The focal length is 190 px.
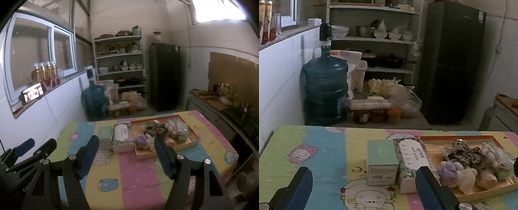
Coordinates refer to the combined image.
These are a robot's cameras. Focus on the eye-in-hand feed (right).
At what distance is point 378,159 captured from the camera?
15.17 inches

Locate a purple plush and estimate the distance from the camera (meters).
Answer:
[449, 171], 0.399 meters

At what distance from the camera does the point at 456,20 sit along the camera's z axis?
69.50 inches

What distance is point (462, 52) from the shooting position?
76.37 inches

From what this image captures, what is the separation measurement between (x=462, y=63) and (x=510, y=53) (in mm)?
587

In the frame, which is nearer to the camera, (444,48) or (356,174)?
(356,174)

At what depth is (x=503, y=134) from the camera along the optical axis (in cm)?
68.3

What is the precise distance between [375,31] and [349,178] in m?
1.791

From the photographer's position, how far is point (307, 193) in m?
0.098

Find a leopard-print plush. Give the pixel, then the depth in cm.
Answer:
[463, 152], 44.9 cm

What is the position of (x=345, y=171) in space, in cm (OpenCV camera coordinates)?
(-10.2, 15.8, 42.1)

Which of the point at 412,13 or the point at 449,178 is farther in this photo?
the point at 412,13

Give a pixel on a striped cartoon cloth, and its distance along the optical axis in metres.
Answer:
(317, 181), 0.378 metres

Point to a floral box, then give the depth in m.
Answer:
(411, 162), 0.399 m

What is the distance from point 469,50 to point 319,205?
2100 mm

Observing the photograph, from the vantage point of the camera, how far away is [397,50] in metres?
2.263

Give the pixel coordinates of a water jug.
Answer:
[325,86]

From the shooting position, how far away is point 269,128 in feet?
1.728

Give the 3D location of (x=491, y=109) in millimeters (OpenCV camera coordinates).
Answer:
(1001, 21, 1628)

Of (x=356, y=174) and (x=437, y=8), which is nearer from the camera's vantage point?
(x=356, y=174)

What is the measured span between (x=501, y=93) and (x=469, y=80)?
1.413ft

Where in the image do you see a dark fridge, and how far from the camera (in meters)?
[454, 62], 1.986 meters

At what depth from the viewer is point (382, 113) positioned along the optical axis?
1165 millimetres
